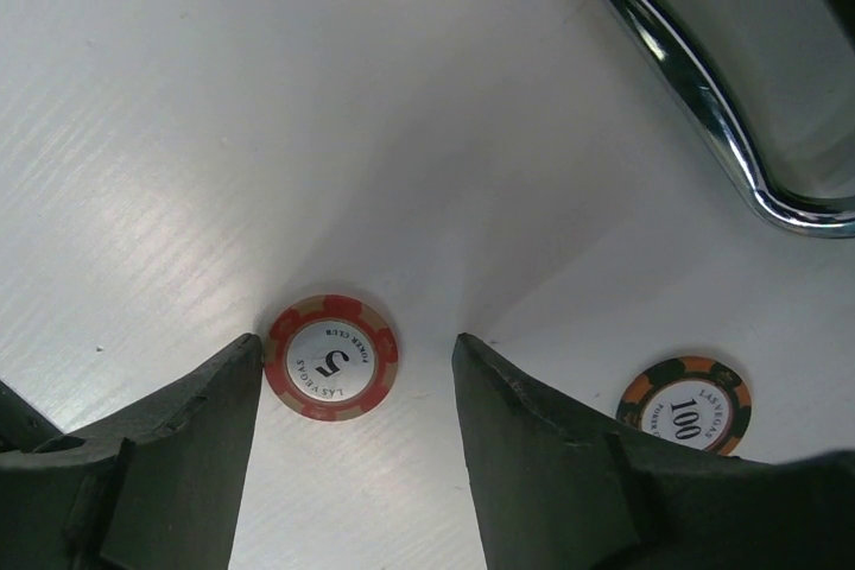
camera-to-metal handle seen at (809, 216) distance (meters) = 0.129
the red-and-white poker chip seen at (329, 343) distance from lens (meters) = 0.152
the metal handle seen at (809, 216) sideways distance from gripper (meters) = 0.115 right
